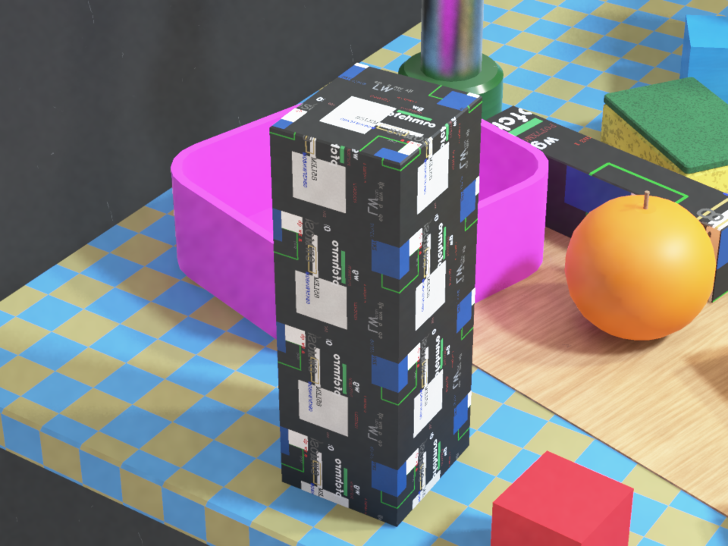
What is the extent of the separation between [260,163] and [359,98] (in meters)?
0.288

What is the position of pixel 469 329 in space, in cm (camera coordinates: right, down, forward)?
(5.1, 2.7, 85.7)

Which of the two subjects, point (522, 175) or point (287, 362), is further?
point (522, 175)

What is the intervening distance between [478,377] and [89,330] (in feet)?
0.720

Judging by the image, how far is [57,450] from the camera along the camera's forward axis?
0.915 metres

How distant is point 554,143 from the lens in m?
1.064

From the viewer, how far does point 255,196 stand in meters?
1.080

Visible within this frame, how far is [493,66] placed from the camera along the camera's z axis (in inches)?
46.75

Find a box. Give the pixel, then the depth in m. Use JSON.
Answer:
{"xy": [375, 287], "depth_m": 0.780}

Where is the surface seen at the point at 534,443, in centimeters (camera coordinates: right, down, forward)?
(8.7, 8.7, 90.3)

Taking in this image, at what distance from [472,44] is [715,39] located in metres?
0.162

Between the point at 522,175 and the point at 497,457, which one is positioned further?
the point at 522,175

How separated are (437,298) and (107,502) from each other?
679 millimetres

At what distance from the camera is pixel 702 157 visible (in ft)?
3.532

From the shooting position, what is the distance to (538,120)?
1089 millimetres

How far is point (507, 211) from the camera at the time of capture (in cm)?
99.2

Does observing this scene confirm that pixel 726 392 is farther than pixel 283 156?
Yes

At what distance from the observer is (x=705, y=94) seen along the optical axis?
1.147 m
